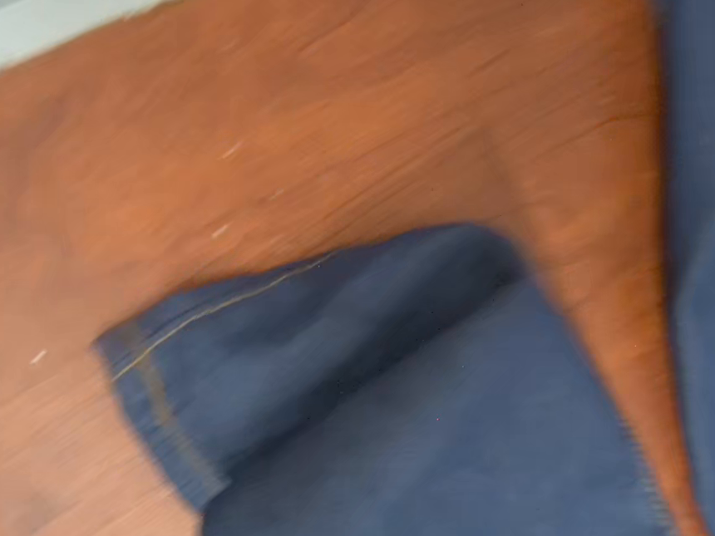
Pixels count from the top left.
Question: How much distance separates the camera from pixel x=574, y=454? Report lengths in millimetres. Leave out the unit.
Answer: 217

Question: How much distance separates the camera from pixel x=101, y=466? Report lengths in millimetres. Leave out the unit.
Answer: 191

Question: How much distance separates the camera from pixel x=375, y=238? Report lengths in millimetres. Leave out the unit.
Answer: 210

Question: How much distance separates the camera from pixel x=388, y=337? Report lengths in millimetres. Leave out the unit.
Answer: 206

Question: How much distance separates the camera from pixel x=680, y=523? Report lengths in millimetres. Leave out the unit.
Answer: 245

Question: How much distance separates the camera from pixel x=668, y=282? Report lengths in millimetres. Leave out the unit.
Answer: 236

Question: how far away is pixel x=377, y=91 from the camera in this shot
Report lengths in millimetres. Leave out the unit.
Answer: 210

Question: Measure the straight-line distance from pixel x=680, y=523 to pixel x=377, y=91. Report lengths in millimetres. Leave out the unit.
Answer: 232

